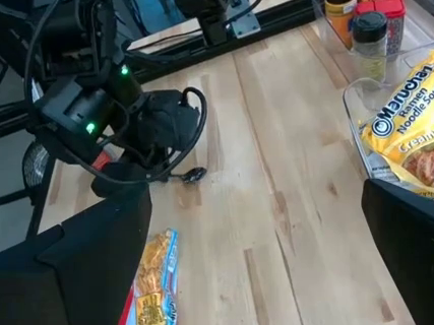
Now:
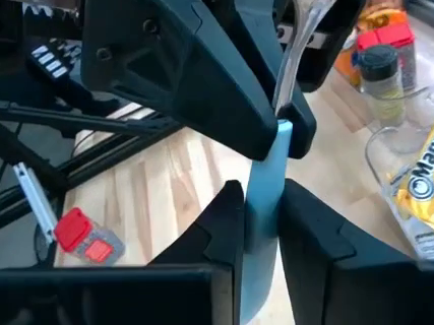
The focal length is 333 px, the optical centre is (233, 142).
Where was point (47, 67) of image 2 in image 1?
out of view
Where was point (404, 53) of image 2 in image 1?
[393, 24]
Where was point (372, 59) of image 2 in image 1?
[364, 22]
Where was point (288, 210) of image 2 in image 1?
on the gripper
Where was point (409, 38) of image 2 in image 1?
[400, 11]
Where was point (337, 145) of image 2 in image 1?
[322, 98]
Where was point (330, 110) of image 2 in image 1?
[322, 68]
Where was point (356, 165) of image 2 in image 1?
[335, 115]
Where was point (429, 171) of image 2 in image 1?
[391, 115]
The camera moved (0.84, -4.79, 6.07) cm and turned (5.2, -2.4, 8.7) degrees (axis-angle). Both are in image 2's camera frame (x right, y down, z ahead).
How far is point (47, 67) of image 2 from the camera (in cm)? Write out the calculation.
Match in image 1: out of view, so can't triangulate
Depth by eye: about 158.7 cm
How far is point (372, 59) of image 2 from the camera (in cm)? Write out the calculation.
Match in image 1: (364, 22)
Lens distortion: small
Corrected for the turn = (364, 22) rotated by (-5.2, 2.4, -8.7) degrees = (359, 34)
Disparity in y = 34 - 59 = -25 px
Pixels from centre = 34 - 142 = -108 px
Depth = (focal length * move down - pixels from centre * move ahead) / disparity = (333 * (-4.79) - (-108) * 6.07) / (-25) = (-1595.07 - (-655.56)) / (-25) = -939.51 / (-25) = 37.6 cm
